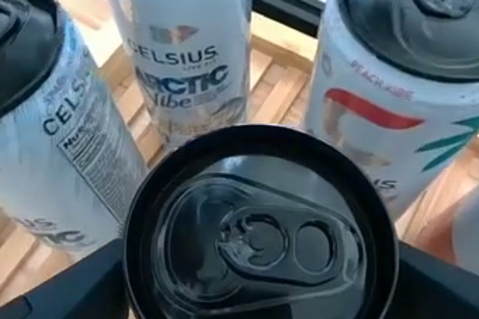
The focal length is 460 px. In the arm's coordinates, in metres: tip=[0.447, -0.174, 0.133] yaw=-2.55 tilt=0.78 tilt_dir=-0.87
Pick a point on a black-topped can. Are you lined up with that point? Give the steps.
Black-topped can: at (138, 252)
Spot straight below the gripper: (259, 255)
Error right in the image ≈ -0.026 m
Error up in the image ≈ -0.002 m
Image right, in the arm's axes = (cos(yaw), sin(yaw)) = (cos(-2.55), sin(-2.55)) = (-0.830, -0.558)
Image up, in the arm's axes = (-sin(yaw), cos(yaw)) = (0.558, -0.830)
Move = error right × image right + error up × image up = -0.026 × (-0.830, -0.558) + (-0.002) × (0.558, -0.830) = (0.020, 0.016) m
New position = tip + move = (0.447, -0.174) + (0.020, 0.016) = (0.467, -0.158) m
Length of the move = √(0.020² + 0.016²) = 0.026 m
Lined up (within 0.02 m)? 0.026 ≥ 0.02, so no
